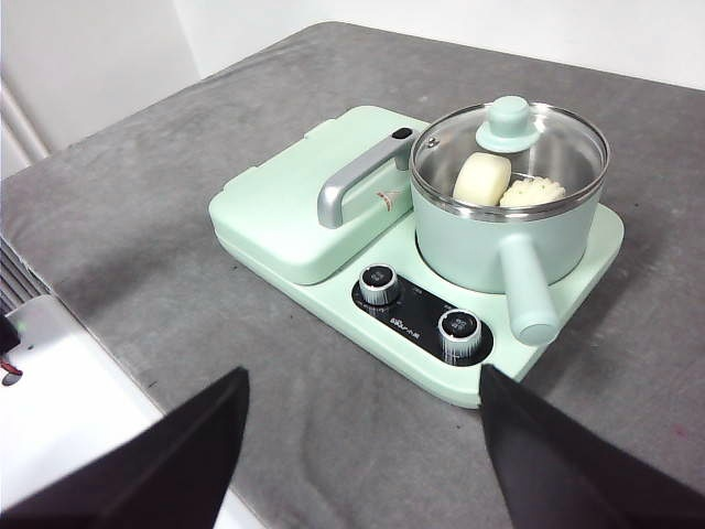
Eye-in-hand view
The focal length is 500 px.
**Question:** I need to center on the small steamer. Shift left or right?
**Answer:** I'm going with right.

**Question:** How big is the gap between the gripper tips and the ridged dome-shaped bun located at column 533, row 192?
**Answer:** 0.329 metres away.

**Question:** Which way to the smooth oblong bun located at column 481, row 177 from the tool tip, left or right?
**Answer:** Right, as far as I can tell.

**Question:** How far forward along the tool axis does the small steamer sit relative to the gripper's fingertips?
**Answer:** 0.248 metres ahead.

